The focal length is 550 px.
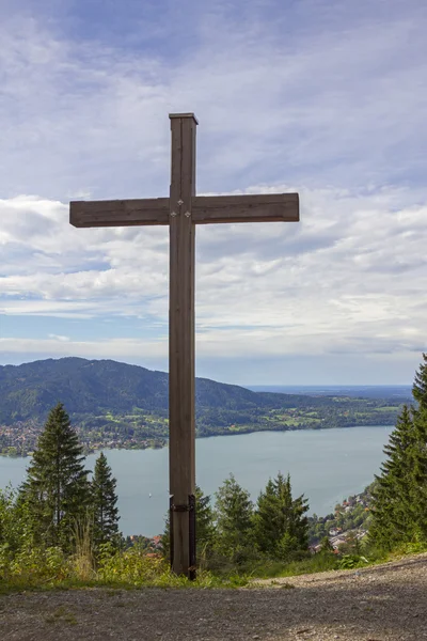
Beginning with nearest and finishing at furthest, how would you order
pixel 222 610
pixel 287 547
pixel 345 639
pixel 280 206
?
pixel 345 639, pixel 222 610, pixel 280 206, pixel 287 547

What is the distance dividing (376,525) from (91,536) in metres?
22.6

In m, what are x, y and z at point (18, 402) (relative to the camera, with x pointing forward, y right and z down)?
(74.00, -26.31, 11.03)

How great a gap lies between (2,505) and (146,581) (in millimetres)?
3714

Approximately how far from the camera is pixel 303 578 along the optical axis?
4.50 m

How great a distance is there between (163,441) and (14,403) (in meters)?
23.8

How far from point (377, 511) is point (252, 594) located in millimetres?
23718

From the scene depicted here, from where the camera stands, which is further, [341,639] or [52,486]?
[52,486]

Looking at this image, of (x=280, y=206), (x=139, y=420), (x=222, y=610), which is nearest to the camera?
(x=222, y=610)

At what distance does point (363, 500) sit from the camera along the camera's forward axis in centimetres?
4147

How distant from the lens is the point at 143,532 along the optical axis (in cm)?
3494

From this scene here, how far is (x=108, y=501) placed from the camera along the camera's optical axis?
1114 inches

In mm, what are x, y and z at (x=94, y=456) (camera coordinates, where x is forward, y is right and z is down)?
(66250, -14392, 16458)

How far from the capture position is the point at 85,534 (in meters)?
4.59

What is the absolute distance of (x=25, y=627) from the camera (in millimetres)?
2939

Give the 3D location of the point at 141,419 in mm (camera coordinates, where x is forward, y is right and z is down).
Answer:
(72688, -9560, 13100)

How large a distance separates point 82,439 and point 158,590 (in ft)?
196

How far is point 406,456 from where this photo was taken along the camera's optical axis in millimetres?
23125

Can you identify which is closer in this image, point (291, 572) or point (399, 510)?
point (291, 572)

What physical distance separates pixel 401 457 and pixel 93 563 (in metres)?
21.4

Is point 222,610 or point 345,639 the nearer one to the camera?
point 345,639

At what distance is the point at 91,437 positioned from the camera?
6347 cm

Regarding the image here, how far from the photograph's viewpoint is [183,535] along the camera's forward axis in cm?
448
